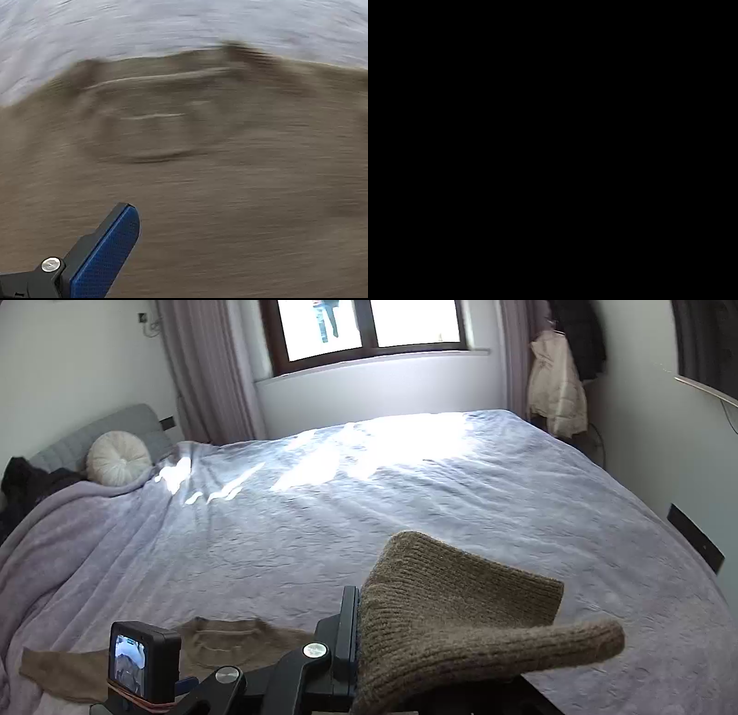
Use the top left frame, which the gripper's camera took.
### Based on this photo, what's the distance between the brown sweater at (x=251, y=201) and the point at (x=174, y=215)?
Options: 1.8 inches | 2.6 inches
1.8 inches

### How far back from the lens is the brown sweater at (x=251, y=201)?
Options: 4.0 inches | 6.2 inches
6.2 inches

### does the point at (x=293, y=202) exceed 9.9 inches in distance from the camera
Options: Yes | No
No

### The point at (x=145, y=14) nearer to the lens than the point at (x=128, y=126)?
Options: Yes | No
No

### Along the viewing direction, how far away is the point at (x=174, y=215)?
Options: 6.3 inches | 11.4 inches
6.3 inches

### Tell me whether the point at (x=164, y=66) is closer to the camera than the point at (x=156, y=163).
Options: No | Yes
No

### Between the point at (x=145, y=14) and the point at (x=293, y=202), how far is it?
Options: 8.6 inches | 5.5 inches
8.6 inches

### Tell me how far into the scene the point at (x=99, y=272) sits, measured from the camera.
Options: 1.0 inches | 1.8 inches | 3.3 inches | 0.6 inches
3.3 inches

